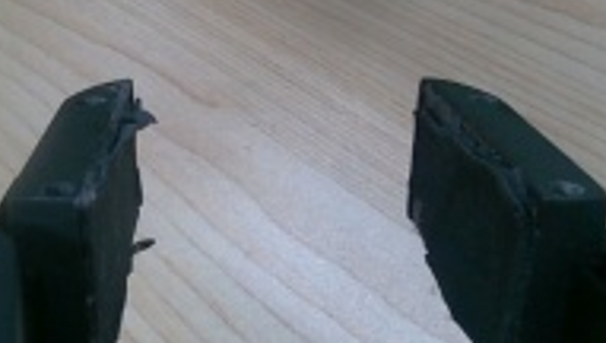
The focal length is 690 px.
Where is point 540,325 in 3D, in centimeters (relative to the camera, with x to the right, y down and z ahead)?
(2.5, 1.6, 7.9)

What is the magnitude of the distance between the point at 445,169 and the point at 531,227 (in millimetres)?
19

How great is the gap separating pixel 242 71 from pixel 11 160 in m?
0.076

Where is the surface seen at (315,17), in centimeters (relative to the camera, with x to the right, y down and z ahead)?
(0.4, -5.0, 22.0)

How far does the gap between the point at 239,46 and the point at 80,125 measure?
136 millimetres

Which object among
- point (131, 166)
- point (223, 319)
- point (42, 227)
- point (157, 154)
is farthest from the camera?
point (157, 154)

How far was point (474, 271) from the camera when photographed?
0.284 feet

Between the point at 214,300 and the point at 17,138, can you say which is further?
the point at 17,138

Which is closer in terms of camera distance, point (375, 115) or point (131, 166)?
point (131, 166)

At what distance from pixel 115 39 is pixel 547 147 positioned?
0.169 m

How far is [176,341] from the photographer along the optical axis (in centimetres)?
17.8

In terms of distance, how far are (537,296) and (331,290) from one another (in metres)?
0.107

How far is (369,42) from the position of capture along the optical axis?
0.214 metres

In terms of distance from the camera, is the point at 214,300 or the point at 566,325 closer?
the point at 566,325

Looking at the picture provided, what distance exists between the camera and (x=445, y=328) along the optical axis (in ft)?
0.580

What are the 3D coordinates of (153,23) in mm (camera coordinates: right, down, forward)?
(-50, -49, 223)

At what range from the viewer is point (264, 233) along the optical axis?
0.189m

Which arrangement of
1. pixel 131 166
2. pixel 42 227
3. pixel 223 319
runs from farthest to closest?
pixel 223 319 → pixel 131 166 → pixel 42 227

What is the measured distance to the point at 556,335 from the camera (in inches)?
3.14

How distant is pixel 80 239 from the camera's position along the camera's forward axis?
0.070 m

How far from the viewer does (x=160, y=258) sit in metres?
0.187

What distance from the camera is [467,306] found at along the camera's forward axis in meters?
0.089

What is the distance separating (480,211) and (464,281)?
0.41 inches
